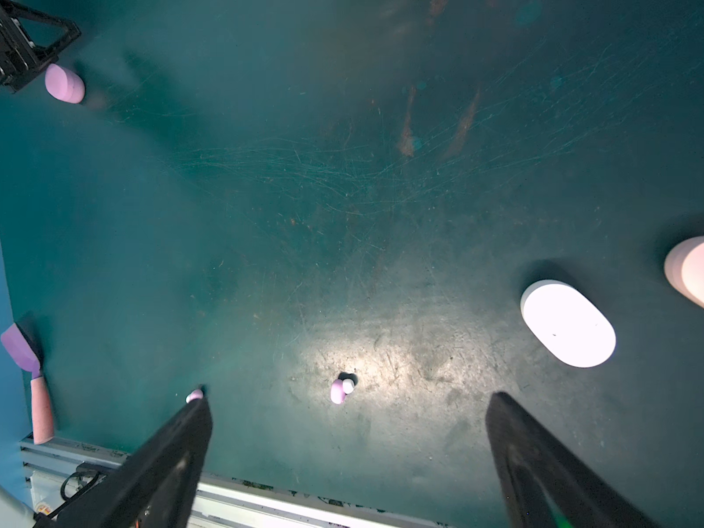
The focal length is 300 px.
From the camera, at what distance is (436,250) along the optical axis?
0.862 ft

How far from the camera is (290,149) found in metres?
0.299

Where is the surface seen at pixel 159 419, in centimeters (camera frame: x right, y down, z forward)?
(-27.7, 20.6, 42.9)

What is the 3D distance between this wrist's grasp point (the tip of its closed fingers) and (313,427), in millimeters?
269

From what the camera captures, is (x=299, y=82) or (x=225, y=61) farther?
(x=225, y=61)

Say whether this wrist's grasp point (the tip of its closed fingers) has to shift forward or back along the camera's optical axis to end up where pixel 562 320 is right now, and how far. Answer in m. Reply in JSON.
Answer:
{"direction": "forward", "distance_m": 0.116}

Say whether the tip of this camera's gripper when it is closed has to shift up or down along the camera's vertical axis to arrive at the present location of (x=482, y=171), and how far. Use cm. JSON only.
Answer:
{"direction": "up", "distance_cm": 11.4}

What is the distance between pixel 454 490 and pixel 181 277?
371 mm

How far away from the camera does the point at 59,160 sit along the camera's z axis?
448 mm

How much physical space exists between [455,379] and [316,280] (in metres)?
0.154

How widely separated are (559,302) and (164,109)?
45.9 centimetres

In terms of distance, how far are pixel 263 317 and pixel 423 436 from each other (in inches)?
7.78

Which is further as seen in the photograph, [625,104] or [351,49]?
[351,49]

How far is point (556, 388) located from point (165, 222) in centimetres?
45.0

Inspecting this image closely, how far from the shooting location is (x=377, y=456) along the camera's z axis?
0.311 metres

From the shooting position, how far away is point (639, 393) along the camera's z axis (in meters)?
0.229

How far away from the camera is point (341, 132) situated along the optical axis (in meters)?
0.278

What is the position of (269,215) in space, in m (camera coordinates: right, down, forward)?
(-0.091, -0.051, 0.319)

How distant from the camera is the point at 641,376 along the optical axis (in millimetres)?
227

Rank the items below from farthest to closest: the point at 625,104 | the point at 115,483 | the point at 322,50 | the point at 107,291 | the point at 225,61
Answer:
the point at 107,291, the point at 225,61, the point at 322,50, the point at 625,104, the point at 115,483

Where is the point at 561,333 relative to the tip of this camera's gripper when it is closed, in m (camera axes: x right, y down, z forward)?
(0.149, 0.001, 0.117)

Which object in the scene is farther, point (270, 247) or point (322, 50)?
point (270, 247)

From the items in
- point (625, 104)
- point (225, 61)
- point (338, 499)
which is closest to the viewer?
point (625, 104)

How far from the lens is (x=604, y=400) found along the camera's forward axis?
237 millimetres

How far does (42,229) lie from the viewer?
486 millimetres

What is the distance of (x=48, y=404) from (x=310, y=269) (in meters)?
0.591

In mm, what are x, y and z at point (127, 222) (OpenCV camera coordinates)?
(-321, -56, 405)
